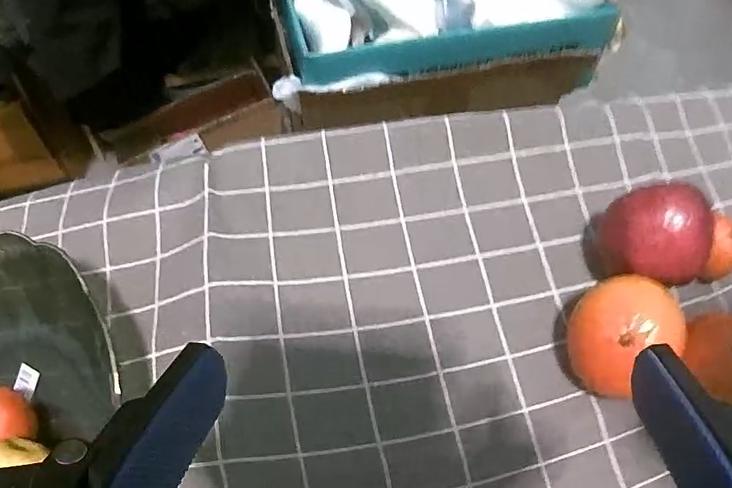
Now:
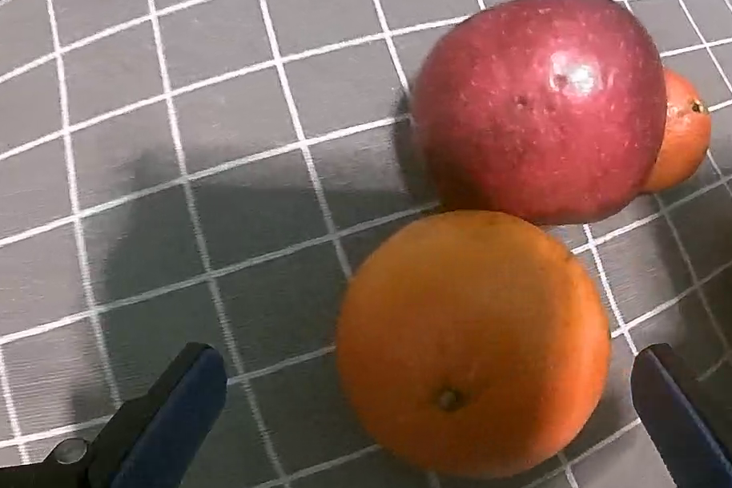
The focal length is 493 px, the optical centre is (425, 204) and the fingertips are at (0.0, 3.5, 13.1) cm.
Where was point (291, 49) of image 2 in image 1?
[530, 194]
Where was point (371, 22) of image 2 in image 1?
[570, 184]
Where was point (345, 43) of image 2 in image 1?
[558, 194]
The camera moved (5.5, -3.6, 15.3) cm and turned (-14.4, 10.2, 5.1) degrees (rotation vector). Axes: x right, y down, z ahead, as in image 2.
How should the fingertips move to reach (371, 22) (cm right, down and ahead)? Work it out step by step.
Same point in image 1: (570, 184)
Lens distortion: too large to triangulate
Estimated depth: about 17.1 cm
Right of the camera: about -2.0 cm
Down from the camera: about -6.6 cm
Offset = (right, down, depth) - fingertips = (-2.0, -6.6, 17.1) - (0.0, 3.5, 13.1) = (-2.0, -10.1, 4.0) cm
Between the fingers? no
